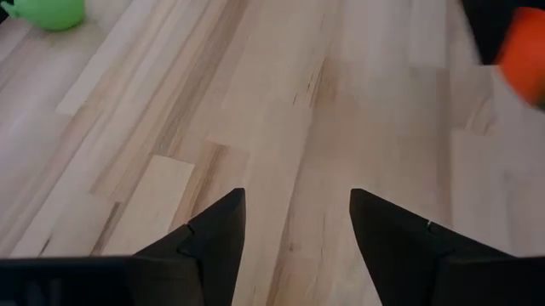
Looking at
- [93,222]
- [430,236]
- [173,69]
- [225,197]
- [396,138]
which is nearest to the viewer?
[430,236]

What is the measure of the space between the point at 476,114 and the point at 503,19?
0.488ft

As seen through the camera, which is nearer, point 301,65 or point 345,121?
point 345,121

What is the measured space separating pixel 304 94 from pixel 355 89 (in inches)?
2.20

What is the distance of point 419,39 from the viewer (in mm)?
330

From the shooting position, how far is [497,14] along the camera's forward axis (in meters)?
0.16

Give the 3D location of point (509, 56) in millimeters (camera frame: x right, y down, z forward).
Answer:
(138, -58, 160)

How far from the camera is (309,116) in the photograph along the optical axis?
0.917 ft

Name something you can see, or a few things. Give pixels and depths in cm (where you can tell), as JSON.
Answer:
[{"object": "light green ball", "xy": [47, 13]}, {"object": "carrot", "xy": [524, 52], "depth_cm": 15.4}]

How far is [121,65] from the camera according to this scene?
11.95 inches

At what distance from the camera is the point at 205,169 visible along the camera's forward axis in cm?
25.2

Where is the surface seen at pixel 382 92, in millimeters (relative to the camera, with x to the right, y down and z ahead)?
(116, -68, 294)

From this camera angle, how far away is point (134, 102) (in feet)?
0.93

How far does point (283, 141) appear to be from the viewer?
0.27 m

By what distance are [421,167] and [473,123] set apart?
0.08 metres

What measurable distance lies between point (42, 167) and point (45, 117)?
56 mm

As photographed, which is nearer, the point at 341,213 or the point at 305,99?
the point at 341,213

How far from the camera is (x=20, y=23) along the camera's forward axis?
1.077 feet
